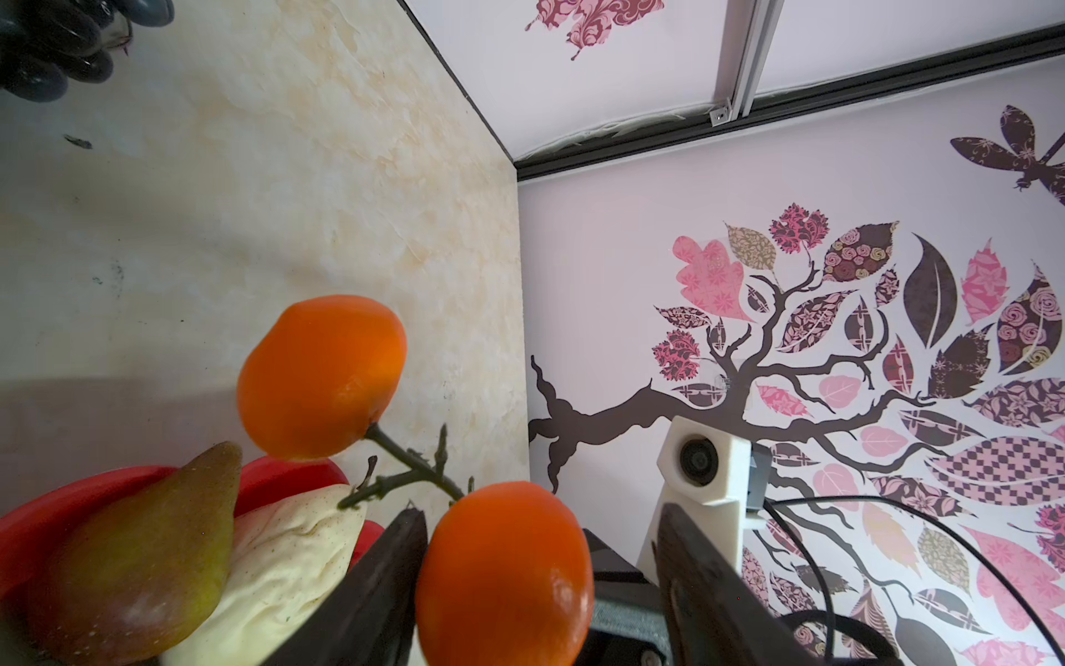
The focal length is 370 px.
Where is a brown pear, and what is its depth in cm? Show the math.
Location: (127, 588)
Endpoints: (114, 503), (188, 635)
Apparent size = sqrt((188 - 114)**2 + (635 - 503)**2) = 151 px
True size ~ 5.1 cm
Distance from the camera = focal length * true size / apparent size = 370 * 5.1 / 151 = 12.5 cm
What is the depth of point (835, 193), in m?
0.619
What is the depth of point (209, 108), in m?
0.219
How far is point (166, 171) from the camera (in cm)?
19.7
